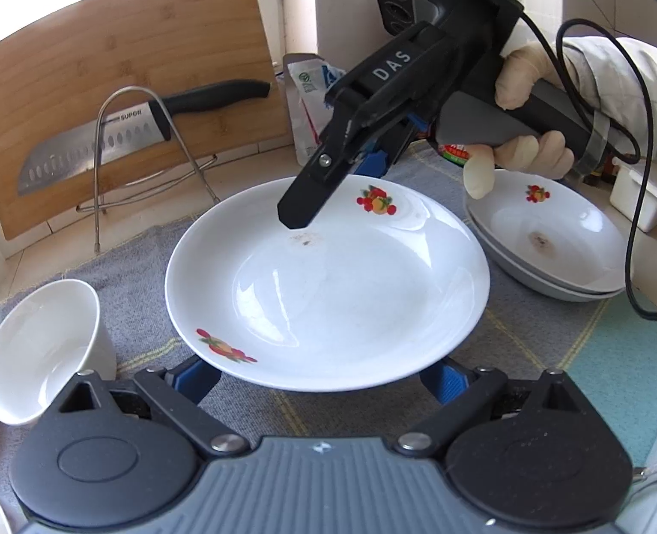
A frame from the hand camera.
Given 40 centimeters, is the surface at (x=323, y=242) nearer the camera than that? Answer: yes
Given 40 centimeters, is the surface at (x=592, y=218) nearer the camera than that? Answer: yes
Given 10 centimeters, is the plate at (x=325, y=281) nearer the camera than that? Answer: no
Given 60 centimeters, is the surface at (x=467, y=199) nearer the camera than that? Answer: yes
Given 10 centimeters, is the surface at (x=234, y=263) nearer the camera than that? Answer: no
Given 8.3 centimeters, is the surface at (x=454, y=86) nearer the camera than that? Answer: no
